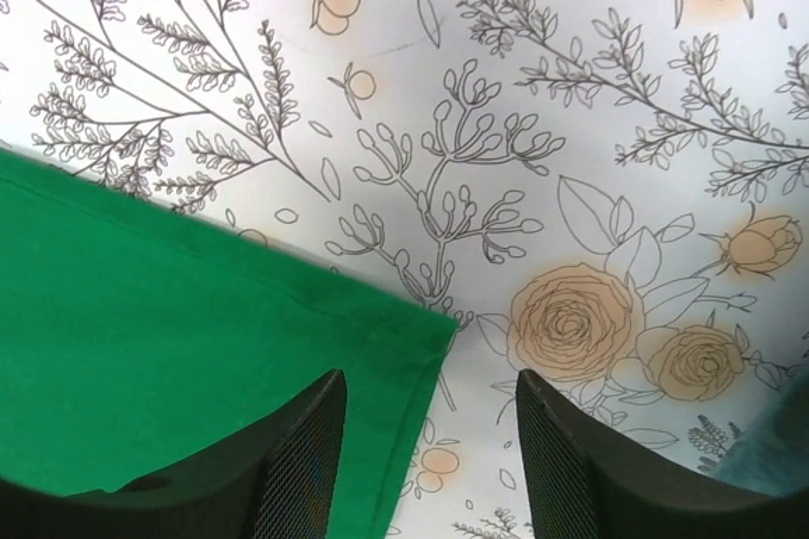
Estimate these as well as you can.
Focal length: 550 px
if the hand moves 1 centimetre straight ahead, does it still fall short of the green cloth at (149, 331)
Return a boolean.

true

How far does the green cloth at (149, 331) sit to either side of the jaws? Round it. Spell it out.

left: nine centimetres

